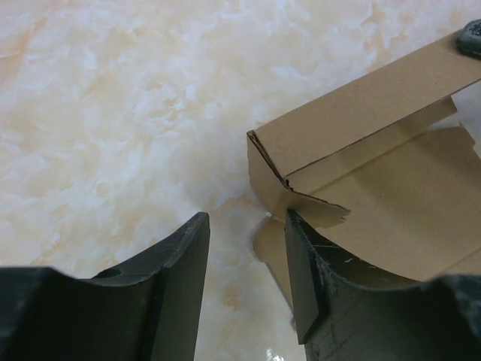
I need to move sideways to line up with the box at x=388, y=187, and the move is 0.096 m to the right.
